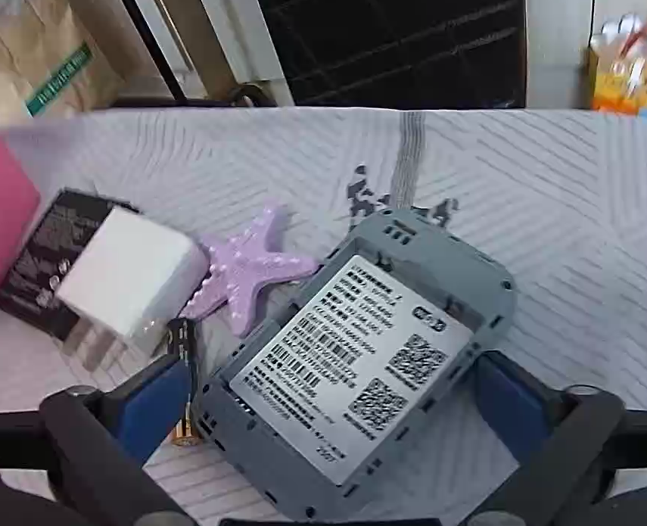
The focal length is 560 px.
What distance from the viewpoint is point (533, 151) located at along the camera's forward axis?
7.71 inches

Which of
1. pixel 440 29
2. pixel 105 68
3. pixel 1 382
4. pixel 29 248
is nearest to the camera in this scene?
pixel 1 382

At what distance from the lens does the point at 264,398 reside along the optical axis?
5.99 inches

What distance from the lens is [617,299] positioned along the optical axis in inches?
6.20

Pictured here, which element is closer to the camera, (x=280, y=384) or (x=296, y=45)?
(x=280, y=384)

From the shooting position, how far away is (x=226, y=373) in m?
0.156

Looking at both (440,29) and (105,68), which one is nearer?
(440,29)

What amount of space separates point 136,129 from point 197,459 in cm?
15.5

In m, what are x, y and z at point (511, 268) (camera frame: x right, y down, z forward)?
(0.060, 0.002, 0.173)

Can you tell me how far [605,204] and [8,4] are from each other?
3.850ft

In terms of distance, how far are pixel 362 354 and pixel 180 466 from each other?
67mm

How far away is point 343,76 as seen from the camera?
776 millimetres

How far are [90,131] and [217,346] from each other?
0.463ft

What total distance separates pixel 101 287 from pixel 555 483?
15.7 cm

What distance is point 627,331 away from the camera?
0.495 feet

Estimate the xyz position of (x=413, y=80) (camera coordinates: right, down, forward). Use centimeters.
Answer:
(12.7, -25.7, 76.4)

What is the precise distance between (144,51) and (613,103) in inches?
40.46

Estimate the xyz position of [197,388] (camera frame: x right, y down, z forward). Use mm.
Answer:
(-40, 40, 174)

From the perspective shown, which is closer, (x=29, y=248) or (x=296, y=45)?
(x=29, y=248)

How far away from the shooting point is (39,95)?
0.988 metres

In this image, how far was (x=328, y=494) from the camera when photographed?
13.7cm

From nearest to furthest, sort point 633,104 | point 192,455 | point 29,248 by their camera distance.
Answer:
point 192,455
point 29,248
point 633,104

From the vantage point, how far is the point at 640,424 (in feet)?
0.256
